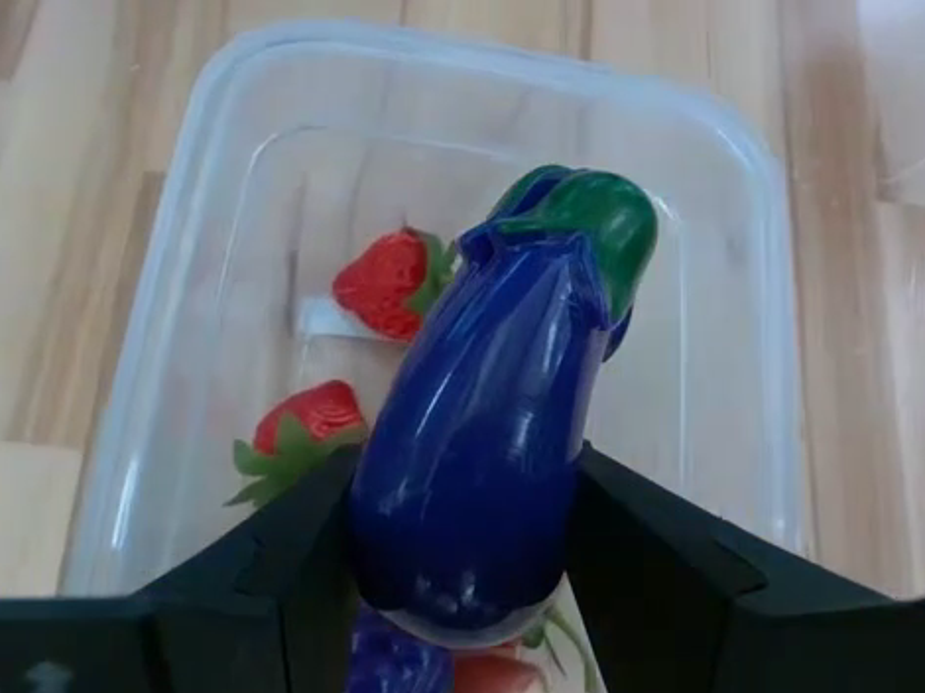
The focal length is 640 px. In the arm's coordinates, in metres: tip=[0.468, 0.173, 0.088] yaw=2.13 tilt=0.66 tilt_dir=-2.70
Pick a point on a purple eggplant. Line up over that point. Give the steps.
Purple eggplant: at (494, 426)
Spot straight below the gripper: (456, 472)
Error right in the picture ~ 0.000 m
Error up in the picture ~ 0.001 m
Picture right, in the arm's axes = (cos(yaw), sin(yaw)) = (cos(2.13), sin(2.13)) = (-0.531, 0.848)
Picture up, in the arm's axes = (-sin(yaw), cos(yaw)) = (-0.848, -0.531)
Move = error right * picture right + error up * picture up = 0.000 * (-0.531, 0.848) + 0.001 * (-0.848, -0.531) = (-0.001, -0.001) m
Goal = tip + move = (0.468, 0.173) + (-0.001, -0.001) = (0.467, 0.172) m
Length of the move = sqrt((-0.001)**2 + (-0.001)**2) = 0.001 m
Lined up before the move (within 0.02 m)? 0.001 < 0.02, so yes
